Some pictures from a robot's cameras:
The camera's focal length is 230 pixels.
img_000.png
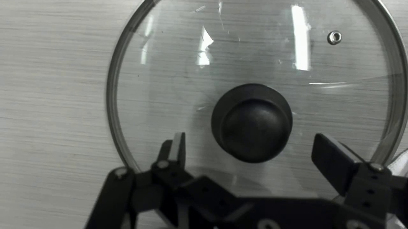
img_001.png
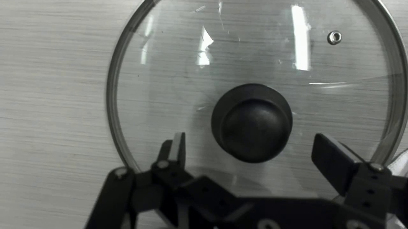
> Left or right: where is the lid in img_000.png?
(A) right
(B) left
A
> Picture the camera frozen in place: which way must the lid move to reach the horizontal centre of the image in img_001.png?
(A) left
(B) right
A
